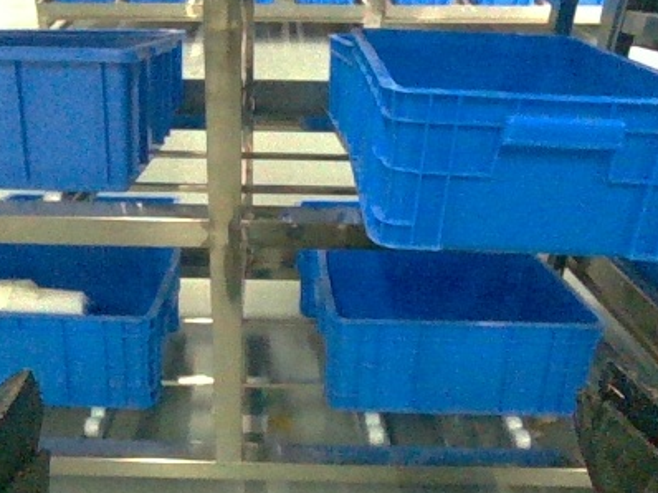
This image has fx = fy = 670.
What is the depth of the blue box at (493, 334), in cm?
101.1
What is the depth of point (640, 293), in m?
1.283
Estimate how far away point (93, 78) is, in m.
0.771
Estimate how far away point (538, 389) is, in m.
1.053
